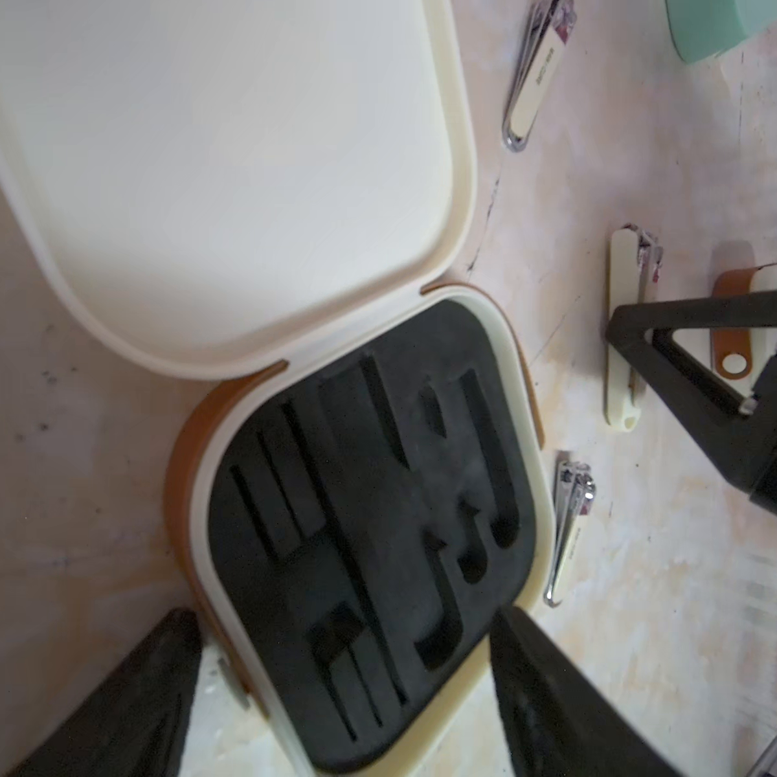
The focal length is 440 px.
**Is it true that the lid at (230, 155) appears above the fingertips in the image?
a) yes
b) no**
a)

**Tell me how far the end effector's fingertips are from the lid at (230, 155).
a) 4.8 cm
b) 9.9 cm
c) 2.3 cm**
b)

